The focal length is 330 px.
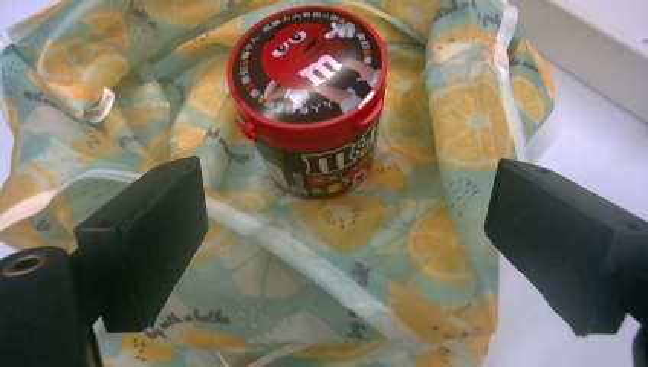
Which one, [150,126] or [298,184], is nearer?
[298,184]

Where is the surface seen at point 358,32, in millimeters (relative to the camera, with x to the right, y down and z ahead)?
(14, -61, 134)

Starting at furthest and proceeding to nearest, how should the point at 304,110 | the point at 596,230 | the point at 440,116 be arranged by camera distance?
the point at 440,116 → the point at 304,110 → the point at 596,230

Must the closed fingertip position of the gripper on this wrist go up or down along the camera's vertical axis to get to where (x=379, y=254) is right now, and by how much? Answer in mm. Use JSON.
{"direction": "down", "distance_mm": 29}

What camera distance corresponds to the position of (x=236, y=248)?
11.9 centimetres

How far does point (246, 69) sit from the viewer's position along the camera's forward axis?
5.15 inches

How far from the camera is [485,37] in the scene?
15.4cm

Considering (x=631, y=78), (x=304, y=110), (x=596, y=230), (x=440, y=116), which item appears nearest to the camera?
(x=596, y=230)

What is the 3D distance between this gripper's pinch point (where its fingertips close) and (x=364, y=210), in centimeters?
5.0

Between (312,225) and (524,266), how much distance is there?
0.273 feet

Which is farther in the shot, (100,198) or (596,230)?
(100,198)

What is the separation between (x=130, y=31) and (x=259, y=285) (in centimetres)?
17.5

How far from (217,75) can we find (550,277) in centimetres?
20.7

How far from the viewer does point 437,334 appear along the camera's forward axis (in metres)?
0.098

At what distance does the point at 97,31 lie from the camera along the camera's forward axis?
0.179 metres

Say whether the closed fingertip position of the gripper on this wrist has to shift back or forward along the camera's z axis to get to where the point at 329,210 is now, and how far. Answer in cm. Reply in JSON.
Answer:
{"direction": "forward", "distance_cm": 4.4}

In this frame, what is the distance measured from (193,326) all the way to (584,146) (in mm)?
222

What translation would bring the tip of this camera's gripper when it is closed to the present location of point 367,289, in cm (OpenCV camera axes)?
(0.4, 3.1, -0.8)

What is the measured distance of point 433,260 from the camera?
137mm

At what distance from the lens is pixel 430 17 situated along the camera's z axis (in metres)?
0.183

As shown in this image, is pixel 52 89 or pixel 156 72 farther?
pixel 156 72

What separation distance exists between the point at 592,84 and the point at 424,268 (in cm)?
16.8

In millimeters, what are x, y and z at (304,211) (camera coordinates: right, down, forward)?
(-9, 13, 152)

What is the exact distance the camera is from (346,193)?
6.87 inches

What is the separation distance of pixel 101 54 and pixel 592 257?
22.4 cm

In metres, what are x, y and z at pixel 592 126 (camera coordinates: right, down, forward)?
(0.157, -0.034, 0.193)

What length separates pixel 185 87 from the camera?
0.718 ft
